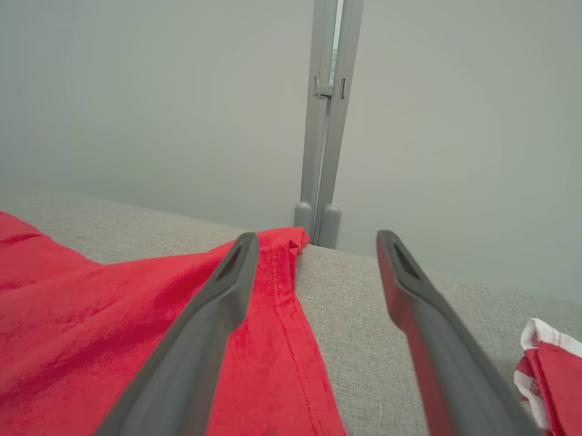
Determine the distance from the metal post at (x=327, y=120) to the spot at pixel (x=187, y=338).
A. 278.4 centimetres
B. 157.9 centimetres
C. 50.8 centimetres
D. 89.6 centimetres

C. 50.8 centimetres

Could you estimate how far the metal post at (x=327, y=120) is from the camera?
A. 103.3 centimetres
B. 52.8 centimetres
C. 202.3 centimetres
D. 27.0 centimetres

B. 52.8 centimetres

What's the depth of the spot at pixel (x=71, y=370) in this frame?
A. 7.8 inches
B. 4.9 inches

A. 7.8 inches

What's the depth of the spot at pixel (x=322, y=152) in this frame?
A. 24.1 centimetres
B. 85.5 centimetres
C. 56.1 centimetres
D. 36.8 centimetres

C. 56.1 centimetres

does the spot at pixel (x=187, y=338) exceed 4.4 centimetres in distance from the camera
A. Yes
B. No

A. Yes

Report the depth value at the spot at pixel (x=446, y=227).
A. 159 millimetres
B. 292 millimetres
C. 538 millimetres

C. 538 millimetres

